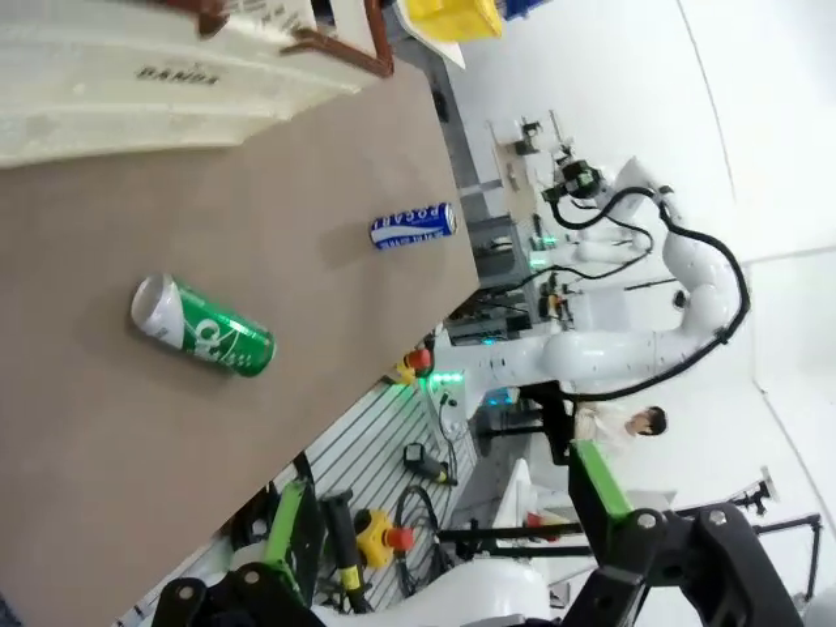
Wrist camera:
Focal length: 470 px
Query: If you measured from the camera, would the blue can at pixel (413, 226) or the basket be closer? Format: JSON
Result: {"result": "basket"}
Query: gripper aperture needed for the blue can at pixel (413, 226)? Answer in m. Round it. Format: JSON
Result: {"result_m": 0.05}
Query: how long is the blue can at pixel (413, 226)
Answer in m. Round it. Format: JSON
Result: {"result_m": 0.14}
